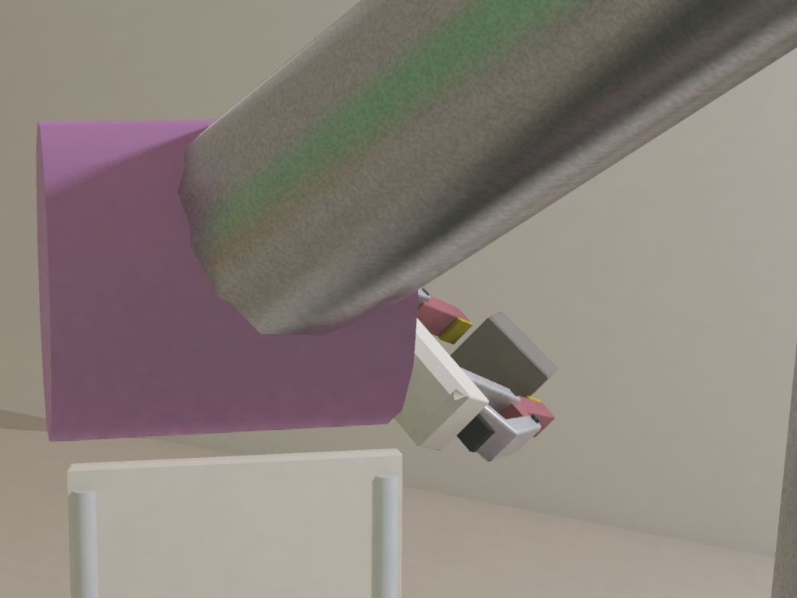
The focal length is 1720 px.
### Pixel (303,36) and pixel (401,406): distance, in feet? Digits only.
14.9

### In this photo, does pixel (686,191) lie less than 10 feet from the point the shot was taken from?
No.

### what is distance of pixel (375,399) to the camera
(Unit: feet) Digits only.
1.8

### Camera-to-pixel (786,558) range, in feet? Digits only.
1.4

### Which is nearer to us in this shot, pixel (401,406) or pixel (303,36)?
pixel (401,406)

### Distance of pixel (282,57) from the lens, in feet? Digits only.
16.7

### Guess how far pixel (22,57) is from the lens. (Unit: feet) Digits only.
18.6

